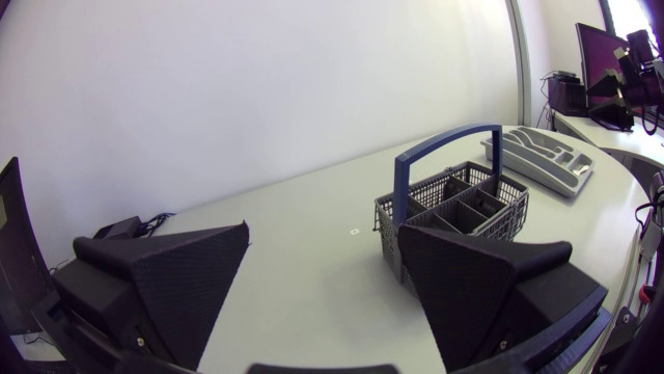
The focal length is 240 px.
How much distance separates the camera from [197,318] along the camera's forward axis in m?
0.060

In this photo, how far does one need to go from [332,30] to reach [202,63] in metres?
0.438

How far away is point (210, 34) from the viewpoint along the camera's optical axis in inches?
23.47

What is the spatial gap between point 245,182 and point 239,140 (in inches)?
5.77

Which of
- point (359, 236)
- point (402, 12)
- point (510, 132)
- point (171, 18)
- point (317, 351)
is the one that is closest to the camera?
point (317, 351)

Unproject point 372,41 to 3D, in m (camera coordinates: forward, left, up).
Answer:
(0.738, -0.181, 0.459)

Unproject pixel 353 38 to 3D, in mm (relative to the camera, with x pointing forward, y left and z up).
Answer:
(719, -107, 450)

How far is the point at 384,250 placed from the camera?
37.6 centimetres

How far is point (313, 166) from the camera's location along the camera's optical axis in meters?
0.830

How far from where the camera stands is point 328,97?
76.5cm

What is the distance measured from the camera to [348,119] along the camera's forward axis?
808 mm

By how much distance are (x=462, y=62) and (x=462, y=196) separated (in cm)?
87.1

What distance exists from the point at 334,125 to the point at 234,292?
23.96 inches

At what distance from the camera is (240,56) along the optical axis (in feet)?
2.128

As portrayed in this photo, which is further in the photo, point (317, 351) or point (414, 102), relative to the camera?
point (414, 102)

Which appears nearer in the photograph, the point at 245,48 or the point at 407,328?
the point at 407,328

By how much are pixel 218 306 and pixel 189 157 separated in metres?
0.754

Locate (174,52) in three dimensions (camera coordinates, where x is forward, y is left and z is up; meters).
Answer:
(0.580, 0.475, 0.377)

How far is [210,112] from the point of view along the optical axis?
2.224 ft

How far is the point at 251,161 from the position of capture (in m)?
0.765

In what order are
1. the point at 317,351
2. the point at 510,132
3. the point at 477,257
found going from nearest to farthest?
the point at 477,257
the point at 317,351
the point at 510,132

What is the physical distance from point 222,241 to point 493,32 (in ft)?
4.714

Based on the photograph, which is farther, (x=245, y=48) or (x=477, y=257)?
(x=245, y=48)
